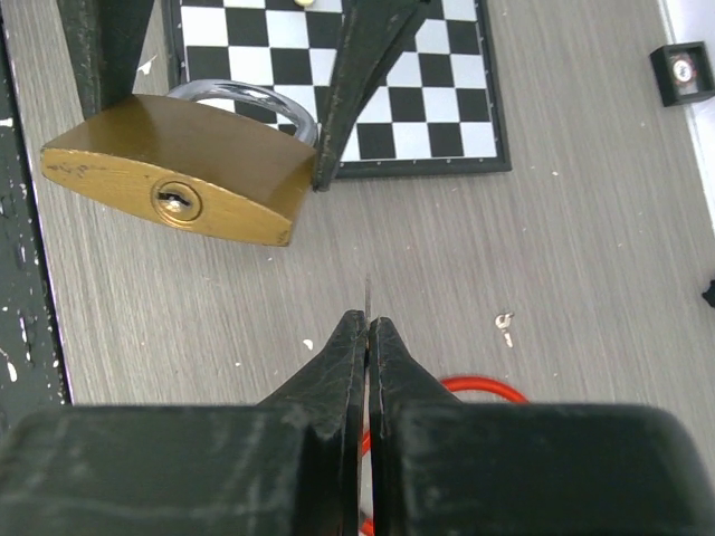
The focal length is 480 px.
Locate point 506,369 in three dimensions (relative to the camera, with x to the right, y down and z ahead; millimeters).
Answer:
(151, 102, 480)

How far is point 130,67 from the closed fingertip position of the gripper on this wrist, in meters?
0.11

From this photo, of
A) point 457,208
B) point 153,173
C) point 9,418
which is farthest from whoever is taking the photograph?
point 457,208

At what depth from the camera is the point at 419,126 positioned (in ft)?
1.51

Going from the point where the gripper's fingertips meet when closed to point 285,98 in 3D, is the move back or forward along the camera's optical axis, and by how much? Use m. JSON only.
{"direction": "forward", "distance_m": 0.059}

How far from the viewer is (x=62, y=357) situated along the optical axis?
1.278ft

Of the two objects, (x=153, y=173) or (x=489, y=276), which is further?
(x=489, y=276)

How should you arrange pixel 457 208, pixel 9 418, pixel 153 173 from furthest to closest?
pixel 457 208
pixel 9 418
pixel 153 173

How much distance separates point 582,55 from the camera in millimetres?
546

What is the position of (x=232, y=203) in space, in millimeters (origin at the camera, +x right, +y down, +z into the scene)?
(-33, -17, 131)

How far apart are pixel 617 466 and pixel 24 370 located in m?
0.45

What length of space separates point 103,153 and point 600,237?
52.2cm

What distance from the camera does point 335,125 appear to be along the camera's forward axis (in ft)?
0.49

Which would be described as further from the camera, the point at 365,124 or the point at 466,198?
the point at 466,198

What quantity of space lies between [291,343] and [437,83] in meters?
0.29

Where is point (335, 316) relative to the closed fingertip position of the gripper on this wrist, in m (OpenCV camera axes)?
(-0.023, 0.027, 0.294)

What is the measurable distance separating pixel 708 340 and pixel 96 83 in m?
0.65

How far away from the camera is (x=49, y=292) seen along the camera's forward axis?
39.2 cm

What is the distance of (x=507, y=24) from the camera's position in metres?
0.52

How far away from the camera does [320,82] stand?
0.44 meters

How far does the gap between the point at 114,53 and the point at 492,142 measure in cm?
39.6

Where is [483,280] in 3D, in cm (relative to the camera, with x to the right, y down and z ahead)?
(12.8, 1.3, 48.5)

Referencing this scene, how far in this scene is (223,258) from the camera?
42.5 centimetres

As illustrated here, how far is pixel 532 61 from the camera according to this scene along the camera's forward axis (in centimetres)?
52.7

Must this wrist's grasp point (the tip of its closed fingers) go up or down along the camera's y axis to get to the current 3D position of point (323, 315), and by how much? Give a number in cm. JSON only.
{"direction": "down", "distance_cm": 2.6}

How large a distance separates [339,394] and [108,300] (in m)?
0.37

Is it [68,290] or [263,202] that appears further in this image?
[68,290]
